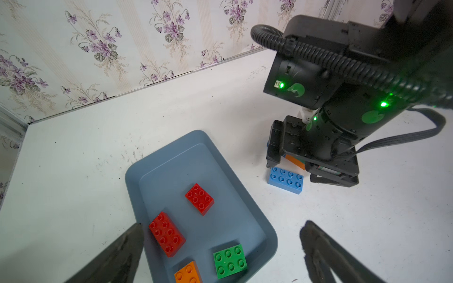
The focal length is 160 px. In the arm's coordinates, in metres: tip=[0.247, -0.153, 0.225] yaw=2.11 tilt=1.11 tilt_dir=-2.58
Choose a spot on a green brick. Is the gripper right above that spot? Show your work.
Green brick: pixel (230, 261)
Where the gripper would land: (230, 251)
Offset right in the image: about 0.000 m
Offset up in the image: about -0.013 m
Image right, in the arm's axes = (cos(yaw), sin(yaw)) = (cos(2.11), sin(2.11)) = (-0.513, 0.858)
Image up, in the arm's axes = (-sin(yaw), cos(yaw)) = (-0.858, -0.513)
Move = offset right * image right + offset up * image up = 0.000 * (-0.513, 0.858) + (-0.013) * (-0.858, -0.513) = (0.011, 0.007) m
New position = tip + move = (0.247, -0.153) + (0.011, 0.007) = (0.258, -0.146) m
Length of the move = sqrt(0.011^2 + 0.007^2) = 0.013 m
Lined up (within 0.02 m)? 0.013 < 0.02, so yes
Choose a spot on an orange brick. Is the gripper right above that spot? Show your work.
Orange brick: pixel (189, 271)
Where the gripper would land: (230, 251)
Offset right in the image: about -0.063 m
Offset up in the image: about -0.024 m
Image right, in the arm's axes = (cos(yaw), sin(yaw)) = (cos(2.11), sin(2.11)) = (-0.513, 0.858)
Image up, in the arm's axes = (-sin(yaw), cos(yaw)) = (-0.858, -0.513)
Move = offset right * image right + offset up * image up = -0.063 * (-0.513, 0.858) + (-0.024) * (-0.858, -0.513) = (0.053, -0.042) m
New position = tip + move = (0.247, -0.153) + (0.053, -0.042) = (0.300, -0.195) m
Length of the move = sqrt(0.053^2 + (-0.042)^2) = 0.068 m
Lined up (within 0.02 m)? 0.068 >= 0.02, so no
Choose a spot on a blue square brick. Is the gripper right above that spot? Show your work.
Blue square brick: pixel (283, 179)
Where the gripper would land: (230, 251)
Offset right in the image: about 0.108 m
Offset up in the image: about 0.111 m
Image right, in the arm's axes = (cos(yaw), sin(yaw)) = (cos(2.11), sin(2.11)) = (-0.513, 0.858)
Image up, in the arm's axes = (-sin(yaw), cos(yaw)) = (-0.858, -0.513)
Move = offset right * image right + offset up * image up = 0.108 * (-0.513, 0.858) + 0.111 * (-0.858, -0.513) = (-0.151, 0.036) m
New position = tip + move = (0.247, -0.153) + (-0.151, 0.036) = (0.096, -0.117) m
Length of the move = sqrt((-0.151)^2 + 0.036^2) = 0.155 m
Lined up (within 0.02 m)? 0.155 >= 0.02, so no
